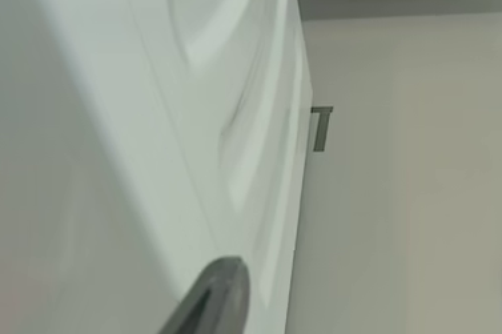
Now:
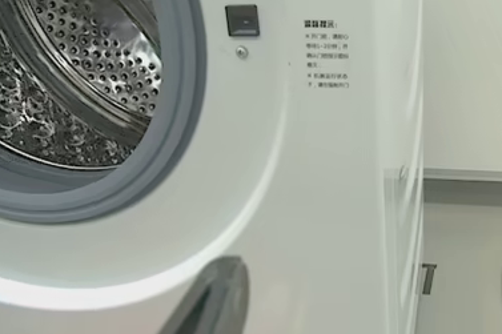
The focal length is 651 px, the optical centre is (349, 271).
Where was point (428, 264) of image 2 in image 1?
[320, 107]
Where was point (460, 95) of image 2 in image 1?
out of view
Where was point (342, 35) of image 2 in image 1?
out of view
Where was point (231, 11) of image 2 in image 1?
out of view
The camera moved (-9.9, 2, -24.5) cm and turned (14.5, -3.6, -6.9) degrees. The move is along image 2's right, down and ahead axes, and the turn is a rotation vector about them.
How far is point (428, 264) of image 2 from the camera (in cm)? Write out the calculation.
Same point in image 1: (320, 107)
Lens distortion: small
Without the rotation = (320, 107) rotated by (-14.5, 3.6, 6.9) degrees = (371, 275)
Parallax in x = 371 - 428 = -57 px
Pixels from centre = 371 - 349 = 22 px
Depth = (focal length * move right - pixels from centre * move ahead) / parallax = (651 * (-9.9) - 22 * (-24.5)) / (-57) = (-6444.9 - (-539)) / (-57) = -5905.9 / (-57) = 103.6 cm
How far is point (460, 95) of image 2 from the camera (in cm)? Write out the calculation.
Same point in image 1: out of view, so can't triangulate
Estimated depth ~ 105.7 cm
